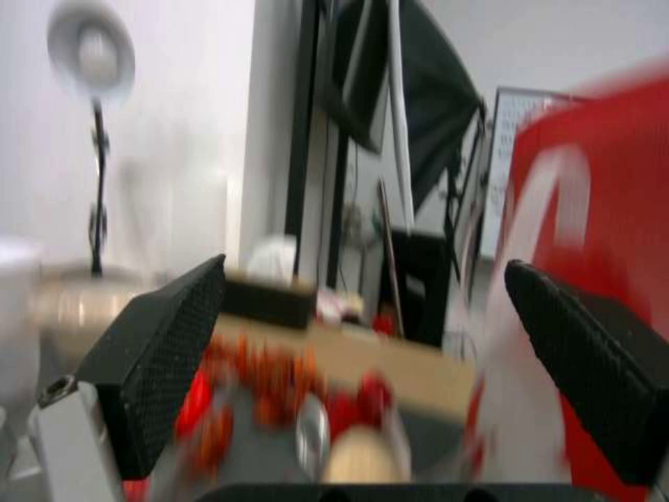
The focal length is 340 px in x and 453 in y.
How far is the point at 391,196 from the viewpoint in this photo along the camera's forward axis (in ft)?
9.09

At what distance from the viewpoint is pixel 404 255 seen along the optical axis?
2767 mm

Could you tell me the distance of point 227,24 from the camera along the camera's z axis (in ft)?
2.61

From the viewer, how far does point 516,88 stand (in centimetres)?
229.7

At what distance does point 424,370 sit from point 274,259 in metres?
0.36

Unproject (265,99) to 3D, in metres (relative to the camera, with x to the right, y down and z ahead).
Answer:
(-0.184, -0.299, 0.880)

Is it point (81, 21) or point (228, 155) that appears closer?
point (81, 21)

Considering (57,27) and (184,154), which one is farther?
(184,154)

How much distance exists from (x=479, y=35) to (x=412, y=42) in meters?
1.43

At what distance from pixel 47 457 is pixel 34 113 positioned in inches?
49.51

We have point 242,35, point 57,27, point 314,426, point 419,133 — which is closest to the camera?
point 314,426

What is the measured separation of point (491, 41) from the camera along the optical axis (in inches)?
91.62

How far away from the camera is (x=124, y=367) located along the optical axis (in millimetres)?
73

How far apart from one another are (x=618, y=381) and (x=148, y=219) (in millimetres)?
1007

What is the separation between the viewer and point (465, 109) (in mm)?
1303

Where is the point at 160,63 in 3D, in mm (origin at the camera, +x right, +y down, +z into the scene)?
(-445, -359, 849)

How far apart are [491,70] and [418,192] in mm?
1531

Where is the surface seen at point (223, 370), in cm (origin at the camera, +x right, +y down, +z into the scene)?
(-16.0, 12.4, 47.7)

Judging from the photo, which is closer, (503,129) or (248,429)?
(248,429)

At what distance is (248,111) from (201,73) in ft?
0.46

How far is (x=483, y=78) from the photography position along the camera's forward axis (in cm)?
235.0

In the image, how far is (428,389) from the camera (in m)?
0.59

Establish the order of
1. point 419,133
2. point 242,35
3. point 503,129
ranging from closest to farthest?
point 242,35 → point 419,133 → point 503,129
